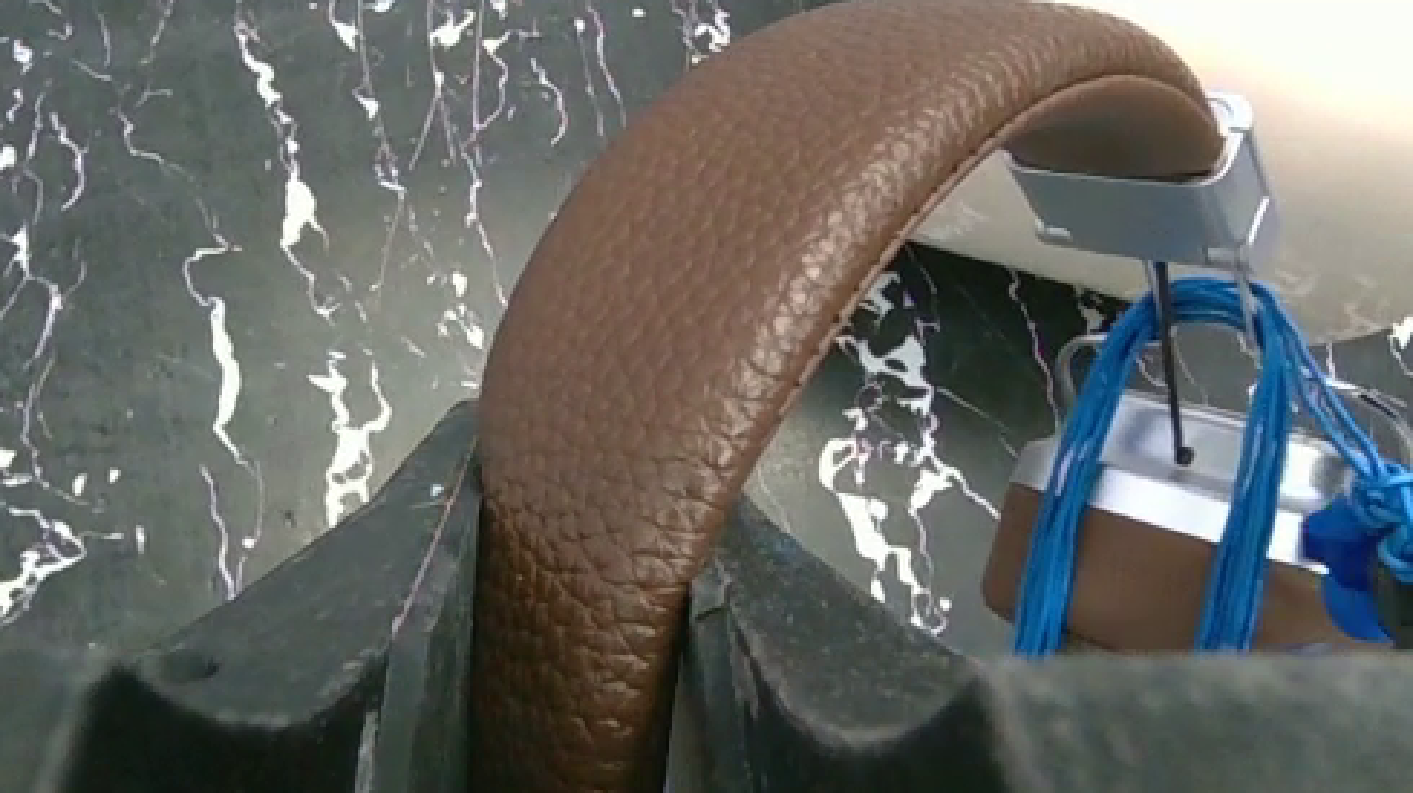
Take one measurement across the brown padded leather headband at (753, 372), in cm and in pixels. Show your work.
Physical size ~ 8.7 cm
Endpoints: (474, 782), (1008, 1)
Size in the image = sqrt((1008 - 474)**2 + (782 - 1)**2) = 946 px
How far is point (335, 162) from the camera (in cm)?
49.2
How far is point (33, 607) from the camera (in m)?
0.421
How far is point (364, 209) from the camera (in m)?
0.487
